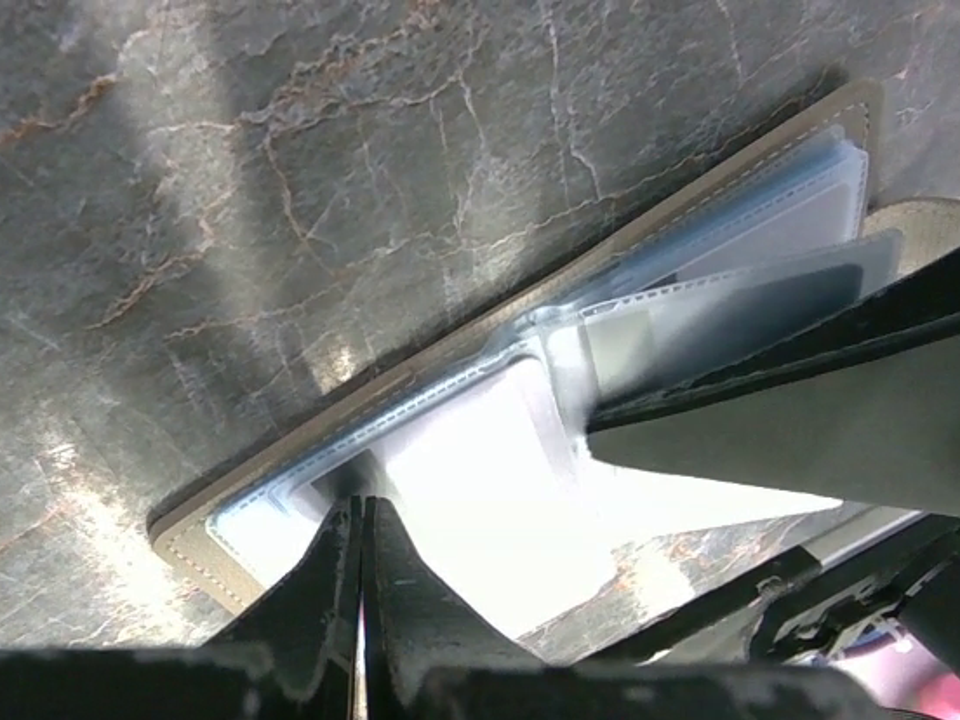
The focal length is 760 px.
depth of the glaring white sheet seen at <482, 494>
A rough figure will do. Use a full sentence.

The scene depth at the glaring white sheet seen at <482, 494> is 17 cm.

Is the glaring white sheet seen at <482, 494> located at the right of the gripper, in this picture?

Yes.

